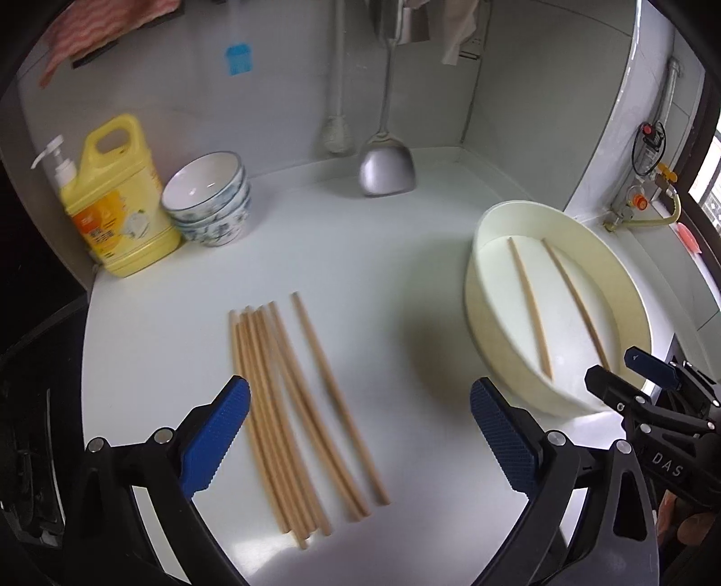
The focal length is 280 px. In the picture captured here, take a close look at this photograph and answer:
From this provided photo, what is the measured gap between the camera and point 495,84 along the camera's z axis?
342 millimetres

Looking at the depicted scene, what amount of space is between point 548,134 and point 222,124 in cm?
49.6

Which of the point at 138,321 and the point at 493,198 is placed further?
the point at 493,198

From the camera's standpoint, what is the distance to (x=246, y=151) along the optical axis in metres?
0.347

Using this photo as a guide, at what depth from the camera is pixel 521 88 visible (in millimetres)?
302

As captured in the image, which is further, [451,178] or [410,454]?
[451,178]

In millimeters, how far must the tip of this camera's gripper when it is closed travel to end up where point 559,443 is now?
94

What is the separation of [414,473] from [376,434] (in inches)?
2.04

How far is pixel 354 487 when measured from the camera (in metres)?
0.200

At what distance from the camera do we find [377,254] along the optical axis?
13.75 inches

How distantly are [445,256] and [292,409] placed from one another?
0.267 m

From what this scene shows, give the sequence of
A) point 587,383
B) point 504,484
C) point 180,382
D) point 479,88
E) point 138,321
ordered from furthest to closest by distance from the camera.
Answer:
point 479,88, point 138,321, point 180,382, point 504,484, point 587,383

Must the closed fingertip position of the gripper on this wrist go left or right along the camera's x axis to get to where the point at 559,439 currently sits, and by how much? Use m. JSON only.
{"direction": "right", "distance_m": 0.062}

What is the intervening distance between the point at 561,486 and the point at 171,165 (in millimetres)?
481

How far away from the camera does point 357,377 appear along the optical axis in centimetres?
26.0

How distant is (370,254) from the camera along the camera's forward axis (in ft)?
1.144

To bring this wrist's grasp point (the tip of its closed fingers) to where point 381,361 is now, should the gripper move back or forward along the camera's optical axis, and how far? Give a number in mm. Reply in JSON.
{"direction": "forward", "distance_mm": 139}

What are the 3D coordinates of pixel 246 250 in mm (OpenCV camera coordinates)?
(-153, -68, 346)

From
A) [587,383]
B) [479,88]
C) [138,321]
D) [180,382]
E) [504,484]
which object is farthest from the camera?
[479,88]

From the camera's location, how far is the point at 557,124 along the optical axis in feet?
0.921

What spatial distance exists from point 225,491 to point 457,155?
0.664 metres

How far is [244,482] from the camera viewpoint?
0.194 metres

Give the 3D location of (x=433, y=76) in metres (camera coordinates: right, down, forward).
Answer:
(0.125, -0.384, 0.346)

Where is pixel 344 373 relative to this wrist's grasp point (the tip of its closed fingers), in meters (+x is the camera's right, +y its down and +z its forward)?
(-0.015, 0.036, 0.131)

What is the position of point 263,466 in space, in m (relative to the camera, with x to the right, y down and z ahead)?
(-0.086, 0.147, 0.203)

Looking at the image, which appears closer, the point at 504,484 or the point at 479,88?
the point at 504,484

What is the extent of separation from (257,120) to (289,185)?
0.128 meters
